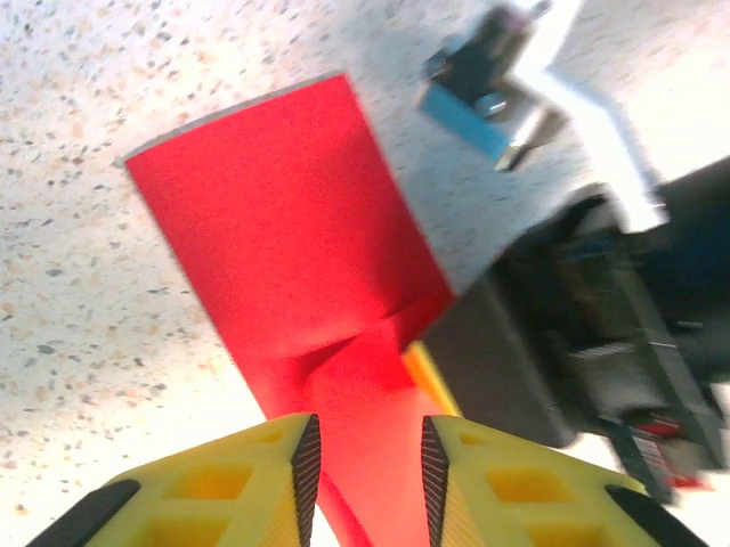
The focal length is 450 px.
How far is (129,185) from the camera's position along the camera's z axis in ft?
0.53

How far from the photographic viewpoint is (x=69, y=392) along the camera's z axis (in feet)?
0.49

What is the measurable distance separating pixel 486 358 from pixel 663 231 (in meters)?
0.06

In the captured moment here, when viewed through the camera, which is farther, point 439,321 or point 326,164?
point 326,164

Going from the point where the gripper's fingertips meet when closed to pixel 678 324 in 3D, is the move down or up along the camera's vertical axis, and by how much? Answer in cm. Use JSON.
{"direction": "up", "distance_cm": 2.2}

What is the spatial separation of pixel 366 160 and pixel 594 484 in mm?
155

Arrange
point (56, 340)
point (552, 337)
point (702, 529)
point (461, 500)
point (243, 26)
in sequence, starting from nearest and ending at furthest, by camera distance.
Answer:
point (461, 500)
point (552, 337)
point (56, 340)
point (243, 26)
point (702, 529)

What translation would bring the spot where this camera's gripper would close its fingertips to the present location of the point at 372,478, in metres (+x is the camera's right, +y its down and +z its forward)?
(0.002, 0.049, 0.086)

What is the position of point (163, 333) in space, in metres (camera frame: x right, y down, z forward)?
(-0.073, 0.022, 0.161)

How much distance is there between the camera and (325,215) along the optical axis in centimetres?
18.4

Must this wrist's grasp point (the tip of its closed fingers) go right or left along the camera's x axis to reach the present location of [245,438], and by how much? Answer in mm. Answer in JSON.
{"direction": "left", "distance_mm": 22}

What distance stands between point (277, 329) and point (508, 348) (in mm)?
87

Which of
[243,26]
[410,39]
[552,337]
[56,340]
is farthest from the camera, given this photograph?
[410,39]

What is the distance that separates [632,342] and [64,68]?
0.20 metres

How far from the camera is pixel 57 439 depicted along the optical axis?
0.487 feet

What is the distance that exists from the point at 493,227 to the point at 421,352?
8.4 cm

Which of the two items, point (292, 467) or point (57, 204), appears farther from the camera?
point (57, 204)

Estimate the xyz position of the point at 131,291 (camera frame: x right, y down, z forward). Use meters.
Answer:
(-0.084, 0.007, 0.159)

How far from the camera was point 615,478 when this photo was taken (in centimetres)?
6.3

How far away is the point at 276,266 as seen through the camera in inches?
6.92

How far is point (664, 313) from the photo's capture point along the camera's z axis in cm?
10.6

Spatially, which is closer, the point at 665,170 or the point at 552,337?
the point at 552,337

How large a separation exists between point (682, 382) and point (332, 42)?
0.585 feet

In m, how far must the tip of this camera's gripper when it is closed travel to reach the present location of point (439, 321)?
0.06

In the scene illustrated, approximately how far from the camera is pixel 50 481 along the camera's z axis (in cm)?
14.7

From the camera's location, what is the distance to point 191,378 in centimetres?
16.3

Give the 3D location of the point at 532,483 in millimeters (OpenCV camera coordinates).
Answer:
(26, 33, 69)
